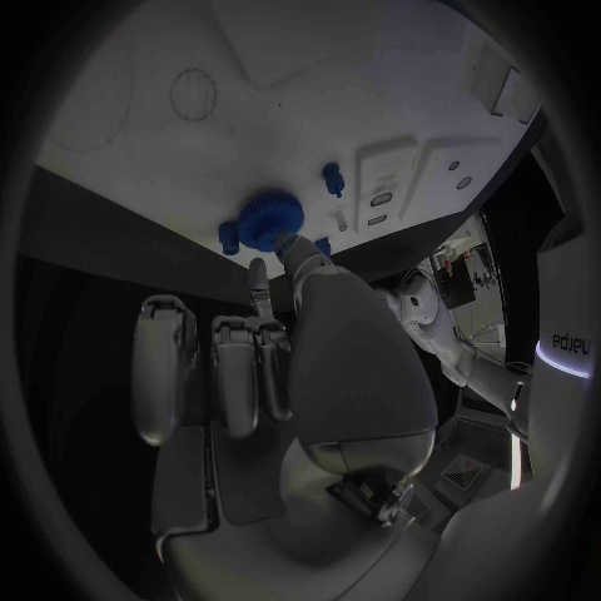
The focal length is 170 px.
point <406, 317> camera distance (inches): 13
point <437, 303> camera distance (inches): 11
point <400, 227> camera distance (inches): 9
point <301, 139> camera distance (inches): 3
